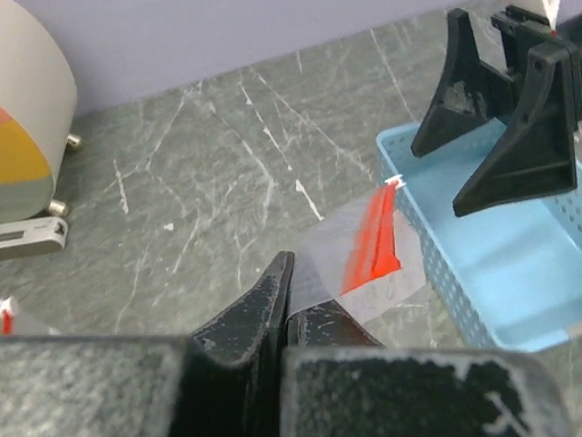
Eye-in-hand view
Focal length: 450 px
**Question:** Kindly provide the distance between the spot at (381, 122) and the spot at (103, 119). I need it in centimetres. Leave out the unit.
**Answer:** 43

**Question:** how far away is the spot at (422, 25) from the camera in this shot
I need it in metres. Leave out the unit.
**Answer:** 0.81

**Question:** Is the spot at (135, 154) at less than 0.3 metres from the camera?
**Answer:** Nope

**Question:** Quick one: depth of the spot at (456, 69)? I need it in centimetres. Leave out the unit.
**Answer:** 35

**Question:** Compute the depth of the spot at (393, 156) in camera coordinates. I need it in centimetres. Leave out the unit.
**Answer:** 56

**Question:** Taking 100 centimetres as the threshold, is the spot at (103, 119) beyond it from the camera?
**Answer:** Nope

